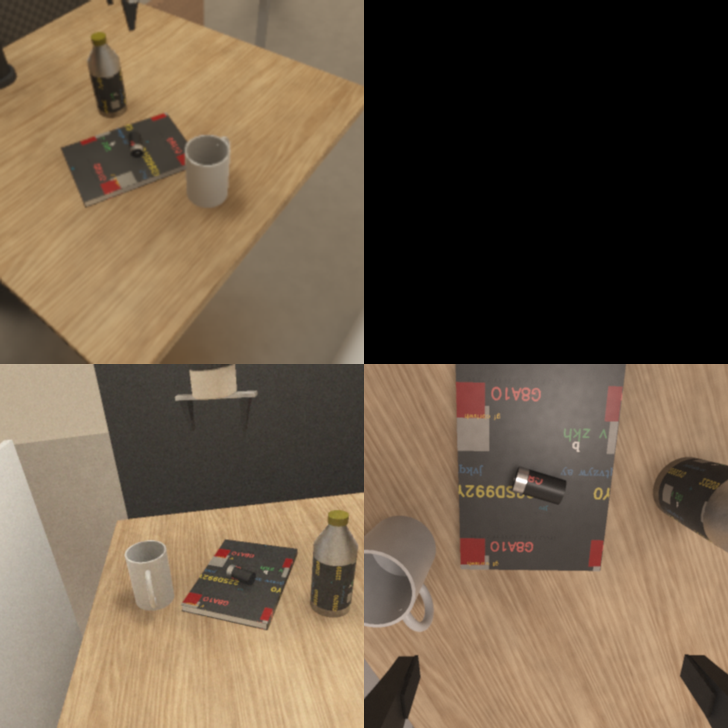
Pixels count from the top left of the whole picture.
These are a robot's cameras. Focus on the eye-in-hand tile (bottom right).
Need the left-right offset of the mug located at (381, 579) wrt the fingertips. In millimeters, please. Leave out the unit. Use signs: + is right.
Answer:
-151
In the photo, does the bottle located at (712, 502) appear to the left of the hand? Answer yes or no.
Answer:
no
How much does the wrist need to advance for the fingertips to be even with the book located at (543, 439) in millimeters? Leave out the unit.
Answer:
290
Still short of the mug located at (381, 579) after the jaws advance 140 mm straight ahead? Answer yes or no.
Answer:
yes
